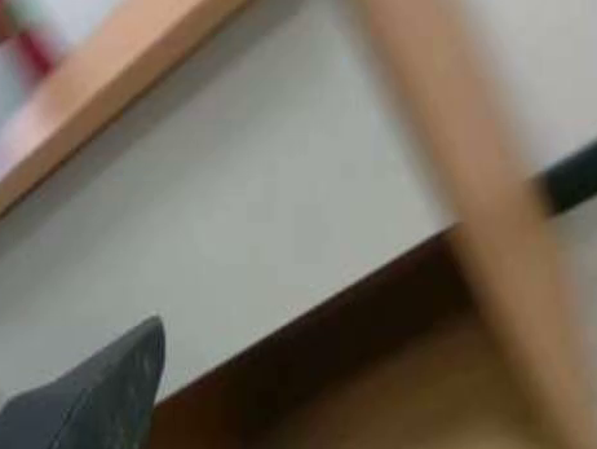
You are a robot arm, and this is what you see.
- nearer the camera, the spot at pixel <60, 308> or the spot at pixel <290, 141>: the spot at pixel <290, 141>
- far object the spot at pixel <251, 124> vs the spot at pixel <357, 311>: the spot at pixel <357, 311>
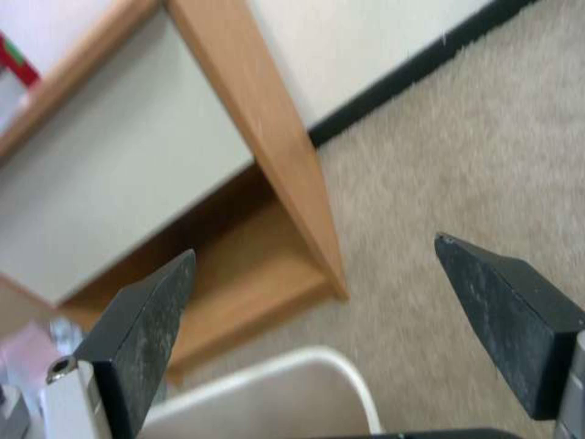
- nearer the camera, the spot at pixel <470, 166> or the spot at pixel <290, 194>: the spot at pixel <290, 194>
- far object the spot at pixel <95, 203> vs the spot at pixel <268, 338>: the spot at pixel <268, 338>
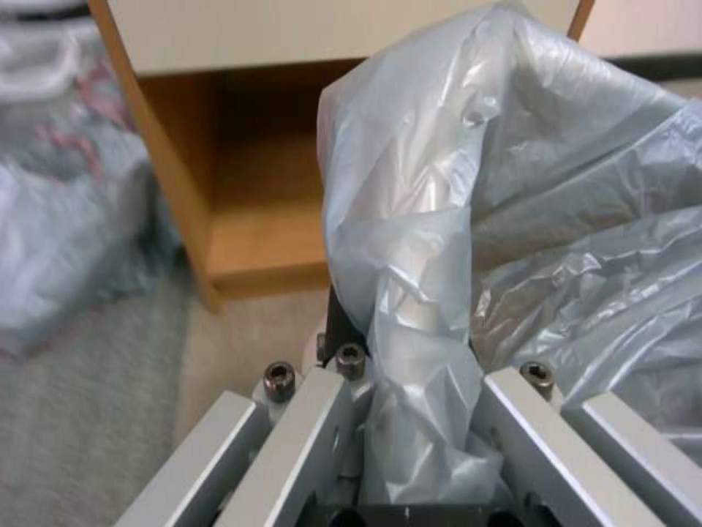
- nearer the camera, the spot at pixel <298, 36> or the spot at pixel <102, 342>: the spot at pixel <298, 36>
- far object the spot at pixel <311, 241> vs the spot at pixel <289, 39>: the spot at pixel <311, 241>
